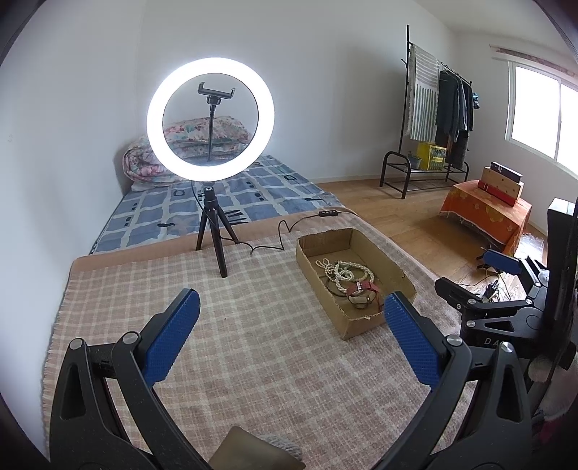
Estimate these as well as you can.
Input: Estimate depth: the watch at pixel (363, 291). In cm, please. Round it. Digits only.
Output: 42
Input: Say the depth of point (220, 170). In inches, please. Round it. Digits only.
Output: 17
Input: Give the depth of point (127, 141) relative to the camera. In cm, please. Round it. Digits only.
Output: 104
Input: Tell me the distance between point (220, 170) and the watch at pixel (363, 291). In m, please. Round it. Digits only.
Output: 0.38
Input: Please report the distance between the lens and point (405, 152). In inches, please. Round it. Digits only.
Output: 81
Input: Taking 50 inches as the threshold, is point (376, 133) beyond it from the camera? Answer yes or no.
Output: yes
